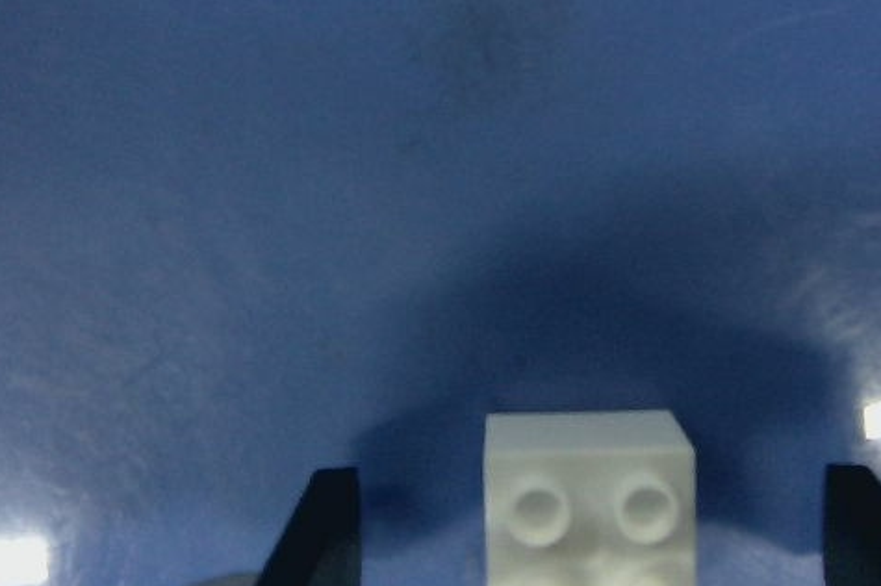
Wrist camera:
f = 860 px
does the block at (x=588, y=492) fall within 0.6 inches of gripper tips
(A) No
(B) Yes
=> A
